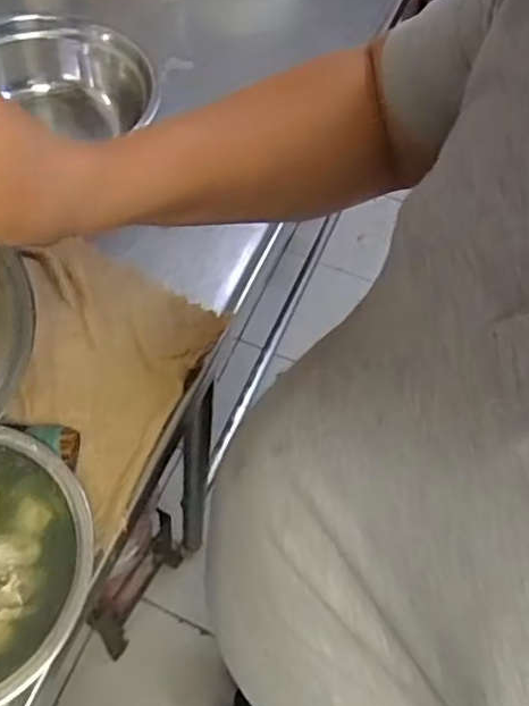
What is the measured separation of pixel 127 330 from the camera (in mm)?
560

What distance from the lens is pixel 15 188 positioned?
0.32 m

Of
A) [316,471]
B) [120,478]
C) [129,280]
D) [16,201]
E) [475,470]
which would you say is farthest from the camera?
[129,280]

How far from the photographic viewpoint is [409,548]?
0.952 feet

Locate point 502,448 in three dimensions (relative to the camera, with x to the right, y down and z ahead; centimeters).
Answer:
(8.3, 3.3, 25.1)

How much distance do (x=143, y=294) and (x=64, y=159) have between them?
0.26m

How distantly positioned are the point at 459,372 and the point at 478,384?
0.041ft

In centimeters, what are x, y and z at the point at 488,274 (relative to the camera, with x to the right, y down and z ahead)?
(8.5, -3.1, 26.8)

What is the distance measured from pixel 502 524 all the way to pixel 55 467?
29.2 cm

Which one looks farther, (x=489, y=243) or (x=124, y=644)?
(x=124, y=644)

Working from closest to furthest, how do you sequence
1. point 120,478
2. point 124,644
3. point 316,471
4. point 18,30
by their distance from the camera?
point 316,471
point 120,478
point 18,30
point 124,644

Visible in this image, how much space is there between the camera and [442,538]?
273 mm

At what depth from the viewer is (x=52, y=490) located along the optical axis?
0.46 m

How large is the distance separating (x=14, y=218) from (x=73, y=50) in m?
0.47

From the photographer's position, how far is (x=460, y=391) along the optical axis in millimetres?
277

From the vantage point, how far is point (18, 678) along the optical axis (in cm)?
38.2

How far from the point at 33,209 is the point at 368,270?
820mm

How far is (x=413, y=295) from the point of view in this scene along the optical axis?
0.31 m

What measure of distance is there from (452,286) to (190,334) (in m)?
0.32

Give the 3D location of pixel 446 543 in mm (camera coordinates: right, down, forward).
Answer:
(68, 71, 270)

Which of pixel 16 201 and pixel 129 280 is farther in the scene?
pixel 129 280

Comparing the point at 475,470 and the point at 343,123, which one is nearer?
the point at 475,470

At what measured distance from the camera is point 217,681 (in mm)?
1292
